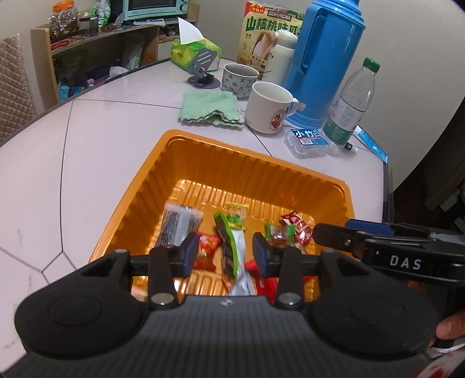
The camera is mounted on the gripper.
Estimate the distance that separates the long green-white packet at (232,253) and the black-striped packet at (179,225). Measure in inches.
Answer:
~2.7 in.
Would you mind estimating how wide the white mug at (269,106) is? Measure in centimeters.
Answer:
~8.0 cm.
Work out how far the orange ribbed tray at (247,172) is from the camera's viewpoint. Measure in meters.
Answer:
~0.295 m.
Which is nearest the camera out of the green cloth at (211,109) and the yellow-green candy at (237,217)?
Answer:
The yellow-green candy.
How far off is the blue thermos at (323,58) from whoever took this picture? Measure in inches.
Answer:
~14.1 in.
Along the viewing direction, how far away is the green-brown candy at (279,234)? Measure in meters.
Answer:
~0.270 m.
